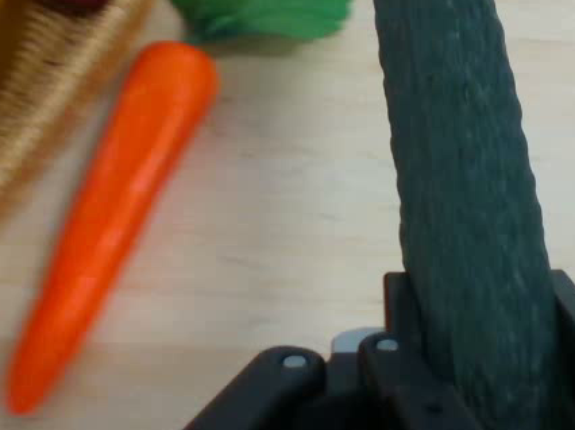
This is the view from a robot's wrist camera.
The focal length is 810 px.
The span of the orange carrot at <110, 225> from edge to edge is 32 millimetres.
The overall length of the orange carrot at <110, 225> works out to 176 millimetres.
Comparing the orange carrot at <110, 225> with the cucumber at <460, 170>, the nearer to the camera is the cucumber.
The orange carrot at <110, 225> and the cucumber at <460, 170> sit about 222 millimetres from each other.
